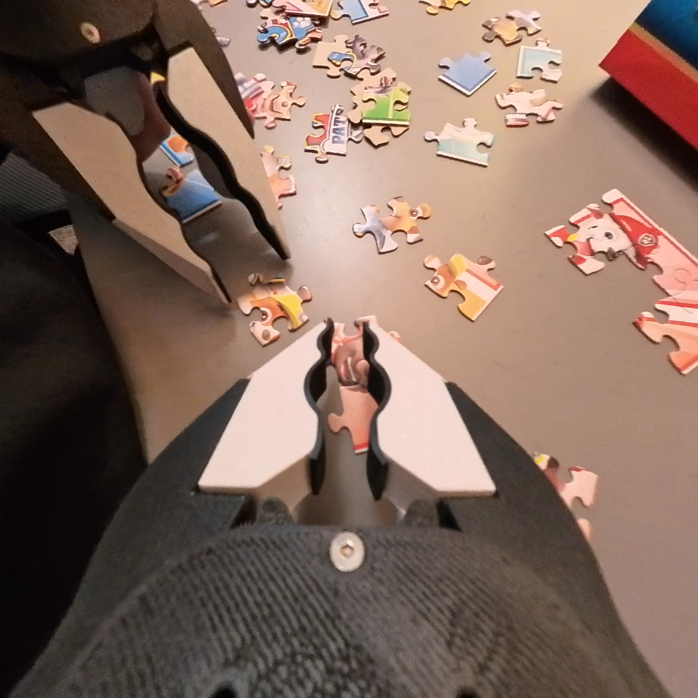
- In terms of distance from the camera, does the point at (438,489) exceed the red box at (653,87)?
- nope
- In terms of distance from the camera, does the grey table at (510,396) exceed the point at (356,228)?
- nope
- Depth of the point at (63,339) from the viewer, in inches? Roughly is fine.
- 6 in
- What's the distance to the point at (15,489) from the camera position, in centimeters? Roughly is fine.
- 11 cm
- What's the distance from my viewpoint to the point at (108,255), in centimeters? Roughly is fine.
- 20 cm
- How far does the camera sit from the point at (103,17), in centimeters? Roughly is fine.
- 11 cm
